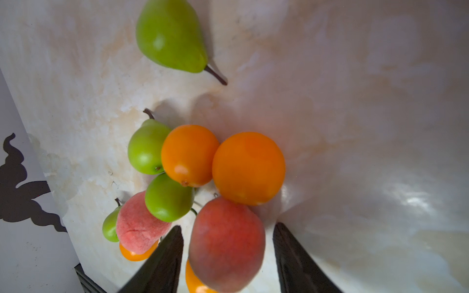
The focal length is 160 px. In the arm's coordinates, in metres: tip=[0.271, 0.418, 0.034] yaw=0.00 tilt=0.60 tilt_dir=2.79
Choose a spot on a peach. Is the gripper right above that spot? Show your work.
Peach: pixel (226, 243)
Spot straight below the gripper: (226, 233)
Gap right in the picture ≈ 0.010 m
Gap up in the picture ≈ 0.012 m, after correcting for the viewing angle (in raw pixels, the point is below the landing spot)
Picture right, in the arm's axes = (cos(yaw), sin(yaw)) = (cos(0.00), sin(0.00)) = (1.000, 0.000)
Picture up, in the arm's axes = (-sin(yaw), cos(yaw)) = (0.000, 1.000)
Move = gap right × picture right + gap up × picture up = 0.010 × (1.000, 0.000) + 0.012 × (0.000, 1.000) = (0.010, 0.012) m
New position = tip + move = (0.271, 0.418) + (0.010, 0.012) = (0.281, 0.430) m
Distance to move = √(0.010² + 0.012²) = 0.016 m
Lined up (within 0.02 m)? 0.016 < 0.02, so yes
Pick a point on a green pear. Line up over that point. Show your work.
Green pear: pixel (167, 198)
Spot straight below the gripper: (226, 233)
Gap right in the picture ≈ -0.035 m
Gap up in the picture ≈ 0.015 m
Picture right, in the arm's axes = (cos(yaw), sin(yaw)) = (cos(0.00), sin(0.00)) = (1.000, 0.000)
Picture up, in the arm's axes = (-sin(yaw), cos(yaw)) = (0.000, 1.000)
Move = gap right × picture right + gap up × picture up = -0.035 × (1.000, 0.000) + 0.015 × (0.000, 1.000) = (-0.035, 0.015) m
New position = tip + move = (0.271, 0.418) + (-0.035, 0.015) = (0.236, 0.433) m
Distance to move = √((-0.035)² + 0.015²) = 0.038 m
Lined up to begin with (within 0.02 m)? 0.038 ≥ 0.02, so no
